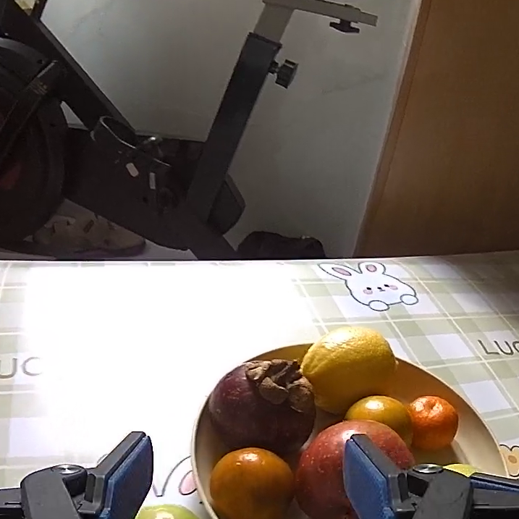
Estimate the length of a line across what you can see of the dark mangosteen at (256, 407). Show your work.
True span ~ 6.1 cm
Opposite edges: (206, 407), (315, 407)
Apparent span = 315 - 206 = 109 px
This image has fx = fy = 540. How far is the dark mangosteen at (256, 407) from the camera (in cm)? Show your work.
Distance from the camera = focal length * true span / apparent span = 540 * 6.1 / 109 = 30.2 cm
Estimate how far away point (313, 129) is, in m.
1.300
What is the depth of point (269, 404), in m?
0.288
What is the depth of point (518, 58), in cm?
51.8
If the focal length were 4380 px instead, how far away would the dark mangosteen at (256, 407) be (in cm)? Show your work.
Distance from the camera = focal length * true span / apparent span = 4380 * 6.1 / 109 = 245.1 cm
